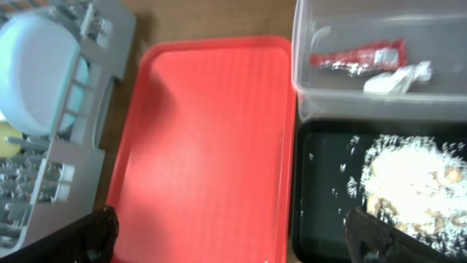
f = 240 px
[INFO] the black tray located at [325, 135] lateral offset: right: 5.4 inches
[INFO] tool tip to the black tray located at [325, 135] along axis: 9.5 inches
